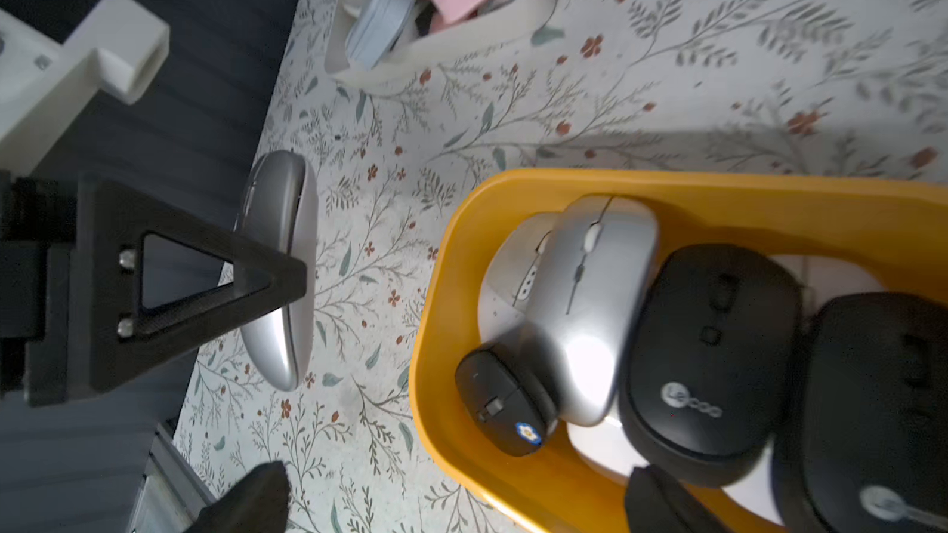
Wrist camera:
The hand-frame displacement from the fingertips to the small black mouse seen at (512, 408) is 2 centimeters to the right, 6 centimeters down and 8 centimeters forward.
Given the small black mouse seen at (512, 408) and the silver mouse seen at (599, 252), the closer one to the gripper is the small black mouse.
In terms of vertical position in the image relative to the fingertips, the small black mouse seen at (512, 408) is further up.
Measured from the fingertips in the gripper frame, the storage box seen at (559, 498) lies 5 centimeters to the right, 11 centimeters down and 7 centimeters forward.
